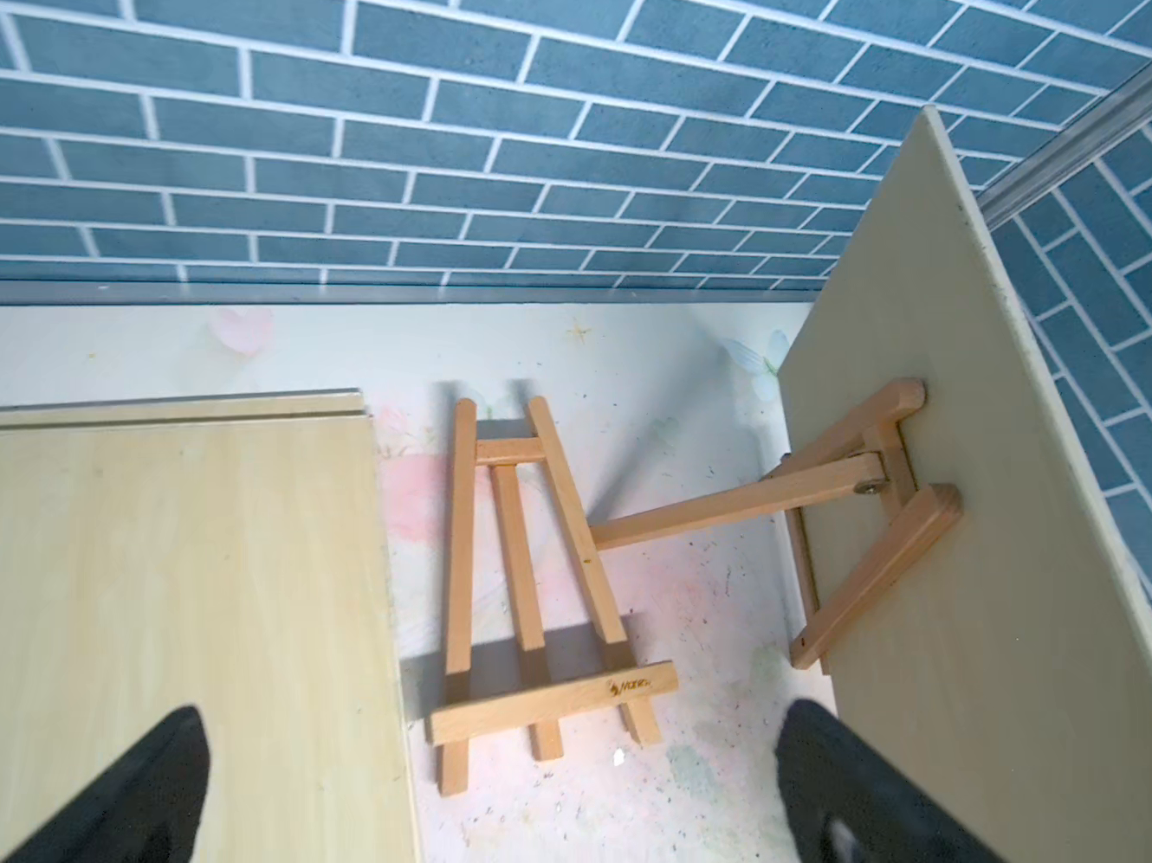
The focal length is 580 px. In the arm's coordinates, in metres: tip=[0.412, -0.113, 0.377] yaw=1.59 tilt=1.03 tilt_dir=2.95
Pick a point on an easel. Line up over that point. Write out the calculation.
Easel: pixel (855, 460)
Where the gripper would land: (320, 737)
Offset right in the image ≈ 0.302 m
Offset up in the image ≈ 0.142 m
Image right, in the arm's axes = (cos(yaw), sin(yaw)) = (cos(1.59), sin(1.59)) = (-0.019, 1.000)
Image up, in the arm's axes = (-sin(yaw), cos(yaw)) = (-1.000, -0.019)
Move = offset right × image right + offset up × image up = 0.302 × (-0.019, 1.000) + 0.142 × (-1.000, -0.019) = (-0.148, 0.299) m
Target = tip + move = (0.412, -0.113) + (-0.148, 0.299) = (0.264, 0.186) m
Distance to move = √((-0.148)² + 0.299²) = 0.334 m
Lined up already (within 0.02 m)? 0.334 ≥ 0.02, so no
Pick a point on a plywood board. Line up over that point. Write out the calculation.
Plywood board: pixel (133, 572)
Where the gripper would land: (320, 737)
Offset right in the image ≈ -0.138 m
Offset up in the image ≈ 0.093 m
Image right, in the arm's axes = (cos(yaw), sin(yaw)) = (cos(1.59), sin(1.59)) = (-0.019, 1.000)
Image up, in the arm's axes = (-sin(yaw), cos(yaw)) = (-1.000, -0.019)
Move = offset right × image right + offset up × image up = -0.138 × (-0.019, 1.000) + 0.093 × (-1.000, -0.019) = (-0.090, -0.140) m
Target = tip + move = (0.412, -0.113) + (-0.090, -0.140) = (0.322, -0.253) m
Distance to move = √((-0.090)² + (-0.140)²) = 0.166 m
Lined up already (within 0.02 m)? 0.166 ≥ 0.02, so no
